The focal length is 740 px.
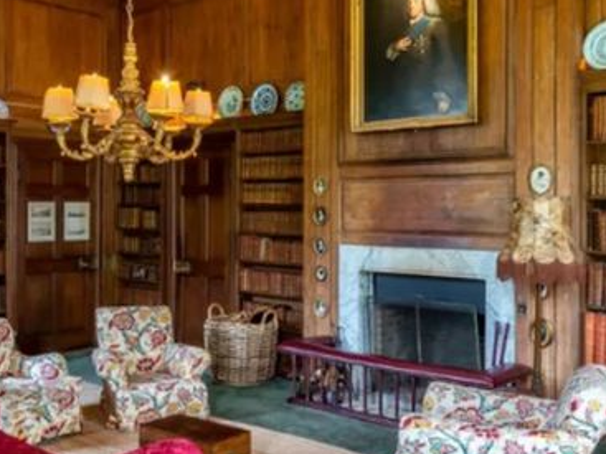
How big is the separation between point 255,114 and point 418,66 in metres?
1.93

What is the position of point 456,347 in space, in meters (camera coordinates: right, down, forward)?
(1.14, 0.93, 5.85)

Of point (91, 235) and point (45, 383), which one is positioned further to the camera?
point (91, 235)

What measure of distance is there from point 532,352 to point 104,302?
4.87 meters

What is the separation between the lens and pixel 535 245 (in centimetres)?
516

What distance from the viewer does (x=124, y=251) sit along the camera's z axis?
27.7 ft

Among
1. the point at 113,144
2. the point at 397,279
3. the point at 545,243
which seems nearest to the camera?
the point at 113,144

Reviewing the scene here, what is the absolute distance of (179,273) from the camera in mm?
7893

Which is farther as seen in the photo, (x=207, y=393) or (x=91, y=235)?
(x=91, y=235)

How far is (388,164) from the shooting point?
6088 mm

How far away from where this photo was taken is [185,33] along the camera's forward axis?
26.3ft

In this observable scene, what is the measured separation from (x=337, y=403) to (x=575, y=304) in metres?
1.88

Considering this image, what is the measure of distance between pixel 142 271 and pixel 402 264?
3474 mm

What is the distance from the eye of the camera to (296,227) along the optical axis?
706 centimetres

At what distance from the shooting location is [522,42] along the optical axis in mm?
5435

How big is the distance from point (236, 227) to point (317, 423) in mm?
2540

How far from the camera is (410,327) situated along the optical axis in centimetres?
611

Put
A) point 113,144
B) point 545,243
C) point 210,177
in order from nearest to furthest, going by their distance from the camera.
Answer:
point 113,144, point 545,243, point 210,177

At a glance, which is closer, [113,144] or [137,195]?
[113,144]

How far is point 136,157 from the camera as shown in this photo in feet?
13.8

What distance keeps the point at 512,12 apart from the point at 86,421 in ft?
13.9

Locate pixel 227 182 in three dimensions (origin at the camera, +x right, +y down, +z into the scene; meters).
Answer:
(-0.81, -0.46, 7.60)

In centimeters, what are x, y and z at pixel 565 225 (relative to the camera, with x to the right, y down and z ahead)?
(171, -1, 519)
